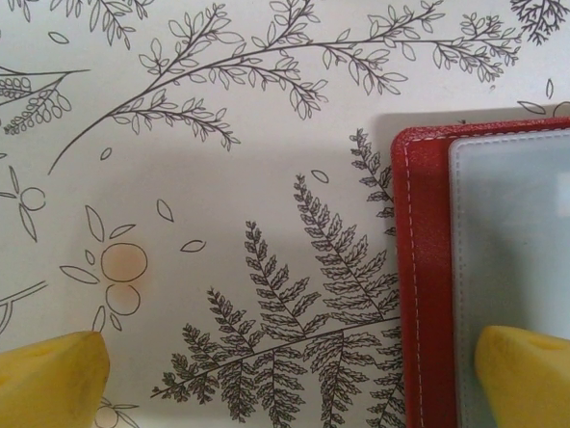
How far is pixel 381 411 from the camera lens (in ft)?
0.336

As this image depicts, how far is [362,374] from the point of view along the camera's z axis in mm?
102

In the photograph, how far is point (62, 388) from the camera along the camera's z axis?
77 millimetres

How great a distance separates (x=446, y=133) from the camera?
0.093m

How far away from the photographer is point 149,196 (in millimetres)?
101

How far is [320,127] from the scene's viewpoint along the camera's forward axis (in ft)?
0.328

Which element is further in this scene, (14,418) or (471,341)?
(471,341)

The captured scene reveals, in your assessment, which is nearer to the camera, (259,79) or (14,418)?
(14,418)

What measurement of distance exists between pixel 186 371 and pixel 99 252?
40 mm

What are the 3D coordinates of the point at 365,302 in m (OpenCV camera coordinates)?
(0.022, 0.024, 0.102)

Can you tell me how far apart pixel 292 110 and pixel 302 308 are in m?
0.053

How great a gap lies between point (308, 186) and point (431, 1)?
5.9 cm

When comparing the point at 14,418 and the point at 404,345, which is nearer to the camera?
the point at 14,418

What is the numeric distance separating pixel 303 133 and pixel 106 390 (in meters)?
0.089

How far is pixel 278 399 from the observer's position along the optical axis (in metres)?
0.103

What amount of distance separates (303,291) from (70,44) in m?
0.092

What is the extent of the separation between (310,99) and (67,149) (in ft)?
0.221

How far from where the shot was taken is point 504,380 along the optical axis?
8.4cm

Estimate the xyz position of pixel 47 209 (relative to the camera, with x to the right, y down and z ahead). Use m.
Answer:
(-0.065, -0.001, 0.102)

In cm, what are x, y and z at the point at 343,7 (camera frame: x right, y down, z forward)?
(1.6, -5.5, 9.9)

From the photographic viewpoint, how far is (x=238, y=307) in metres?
0.102
